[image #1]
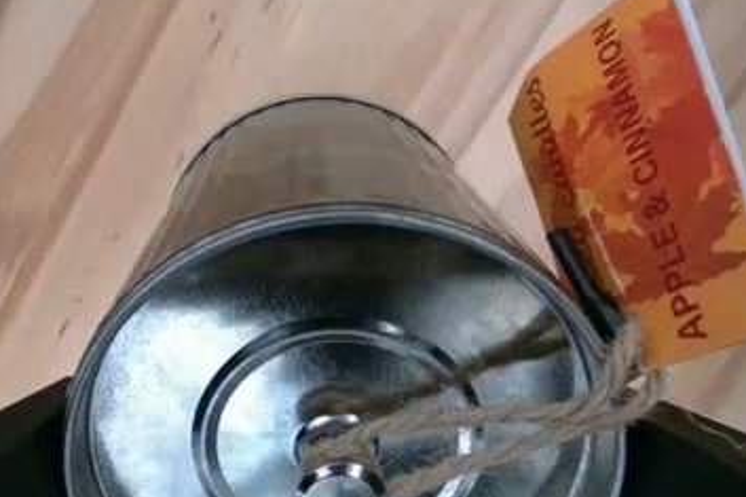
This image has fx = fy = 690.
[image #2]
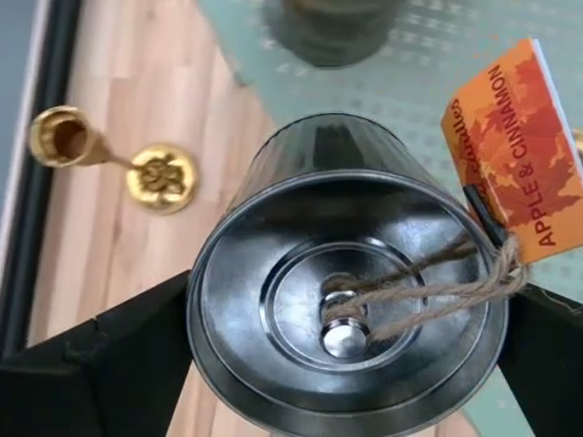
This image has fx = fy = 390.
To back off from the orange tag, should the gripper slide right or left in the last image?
left
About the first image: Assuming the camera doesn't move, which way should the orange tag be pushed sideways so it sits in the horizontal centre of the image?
left
